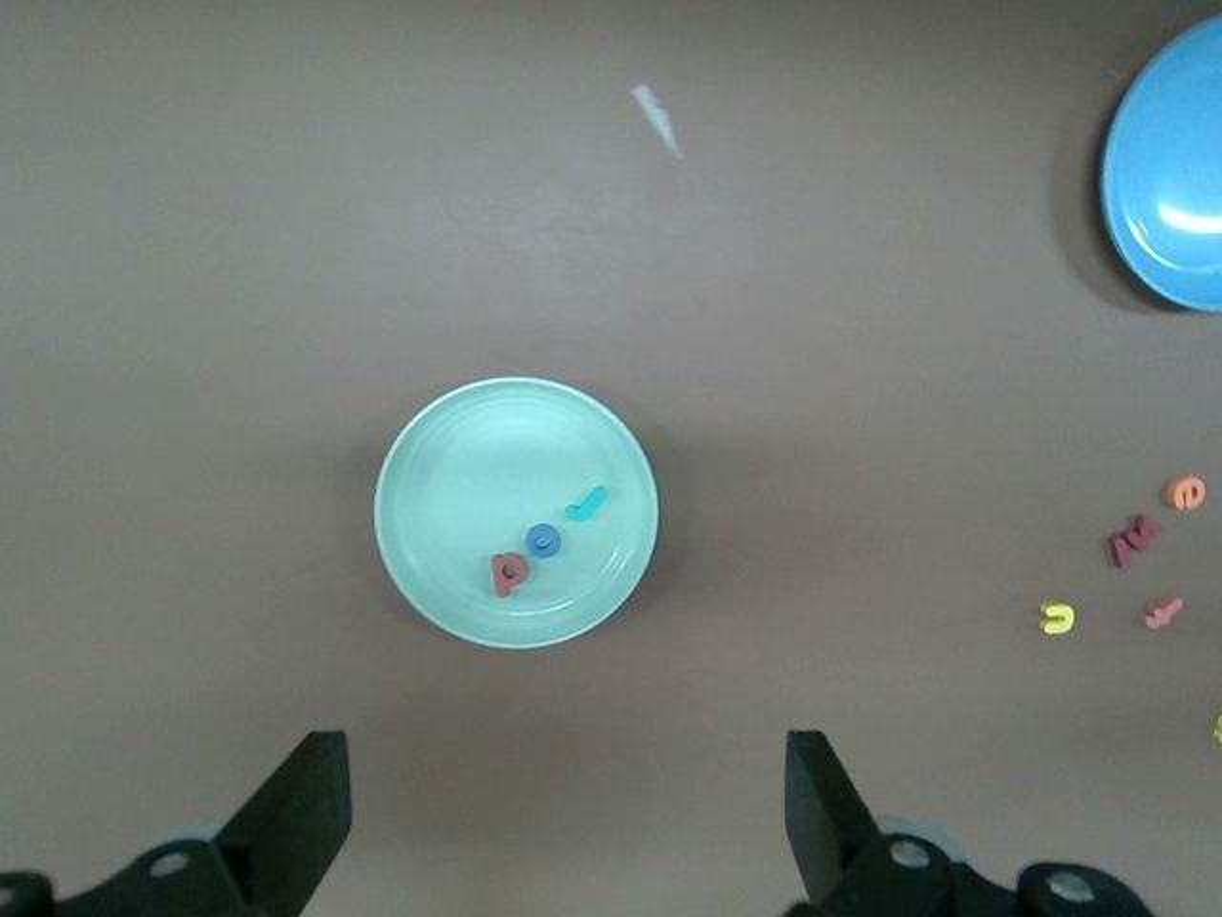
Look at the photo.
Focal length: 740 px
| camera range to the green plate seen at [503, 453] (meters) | 0.53 |
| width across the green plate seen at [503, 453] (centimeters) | 20 |
